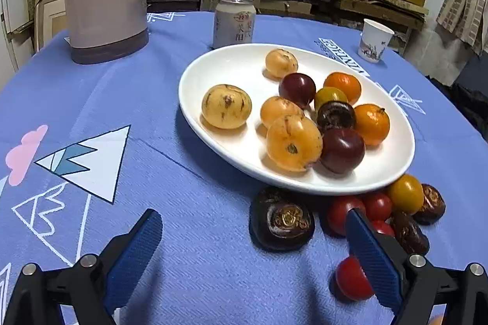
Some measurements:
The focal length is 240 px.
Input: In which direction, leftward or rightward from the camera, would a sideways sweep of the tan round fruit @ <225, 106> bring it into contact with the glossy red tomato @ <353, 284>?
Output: rightward
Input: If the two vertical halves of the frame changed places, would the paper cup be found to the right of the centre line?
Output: no
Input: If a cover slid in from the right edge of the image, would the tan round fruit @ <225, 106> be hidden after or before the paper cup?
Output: after
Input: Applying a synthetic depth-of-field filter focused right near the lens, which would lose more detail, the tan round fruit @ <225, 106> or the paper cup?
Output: the paper cup
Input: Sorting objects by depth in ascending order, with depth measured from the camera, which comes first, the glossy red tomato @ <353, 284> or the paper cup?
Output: the glossy red tomato
